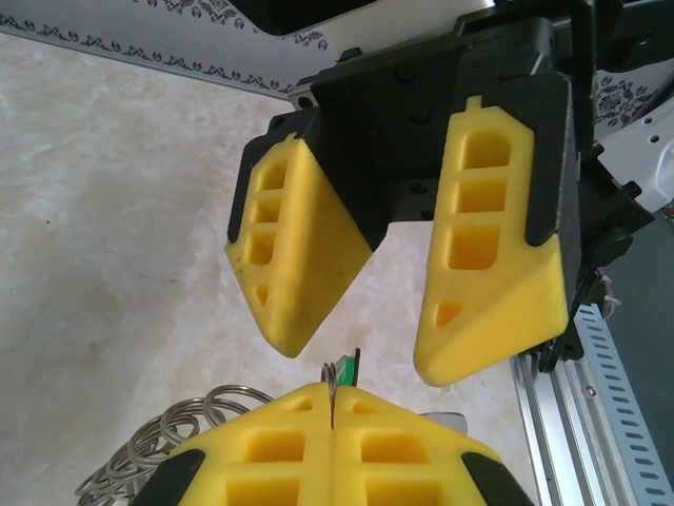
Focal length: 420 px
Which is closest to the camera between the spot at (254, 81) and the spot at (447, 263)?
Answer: The spot at (447, 263).
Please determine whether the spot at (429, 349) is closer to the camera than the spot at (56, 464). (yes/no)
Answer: Yes.
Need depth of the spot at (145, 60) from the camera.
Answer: 60.9 cm.
